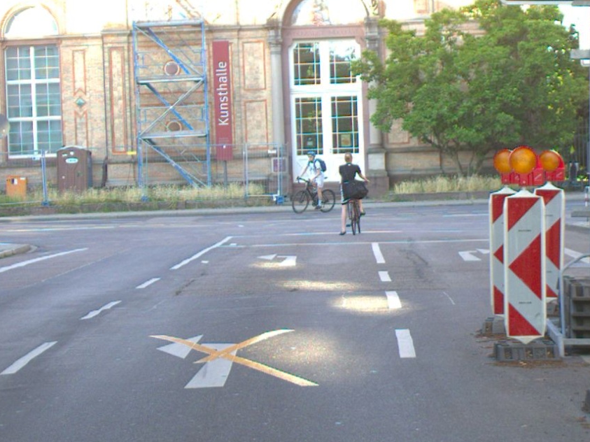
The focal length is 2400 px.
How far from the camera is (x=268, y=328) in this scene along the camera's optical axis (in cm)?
2131

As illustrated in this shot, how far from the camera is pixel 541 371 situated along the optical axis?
17.0 m

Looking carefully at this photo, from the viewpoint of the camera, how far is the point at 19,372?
17.9 m

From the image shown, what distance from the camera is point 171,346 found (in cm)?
1962

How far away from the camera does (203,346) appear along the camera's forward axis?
1941 centimetres

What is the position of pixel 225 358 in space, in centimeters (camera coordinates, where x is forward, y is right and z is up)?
(1817, -52, -104)

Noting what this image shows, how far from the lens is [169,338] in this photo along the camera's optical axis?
66.7 feet

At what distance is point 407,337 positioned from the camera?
19.6 metres

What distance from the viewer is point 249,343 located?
19601mm

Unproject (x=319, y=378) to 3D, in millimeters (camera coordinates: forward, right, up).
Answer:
(16363, 166, -1065)

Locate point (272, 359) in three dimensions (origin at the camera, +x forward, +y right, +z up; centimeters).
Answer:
(1804, -17, -103)

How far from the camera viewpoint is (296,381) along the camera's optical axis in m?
16.2
